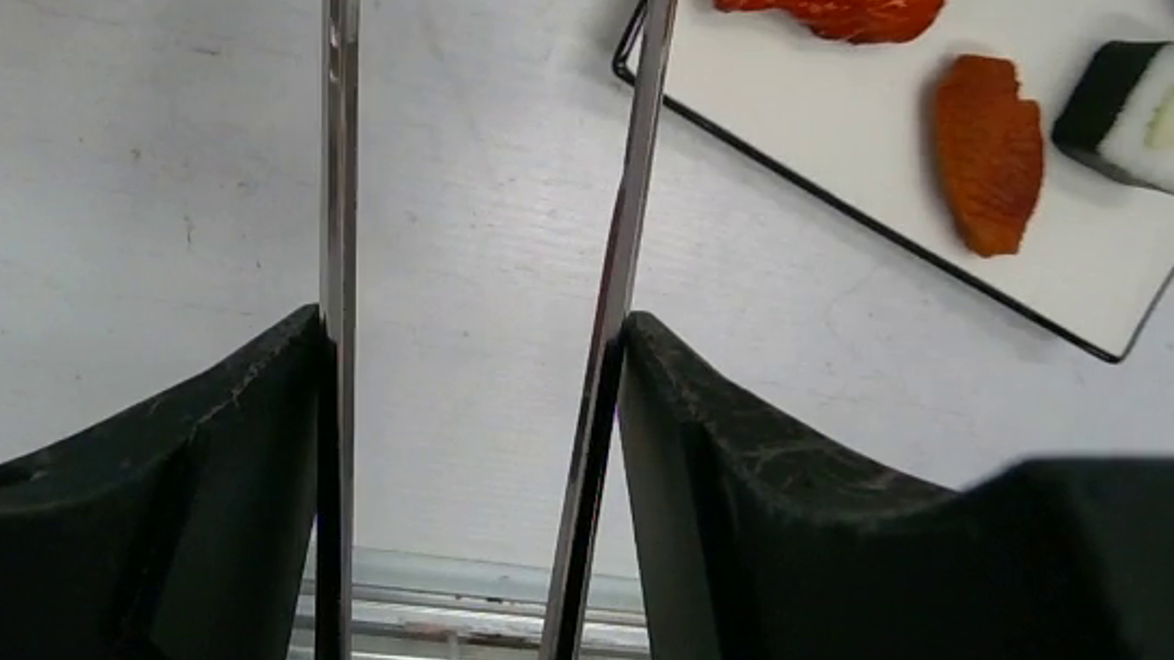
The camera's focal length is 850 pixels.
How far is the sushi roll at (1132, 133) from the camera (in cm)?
26.1
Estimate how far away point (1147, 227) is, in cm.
29.1
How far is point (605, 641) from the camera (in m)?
0.35
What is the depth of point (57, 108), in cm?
26.2
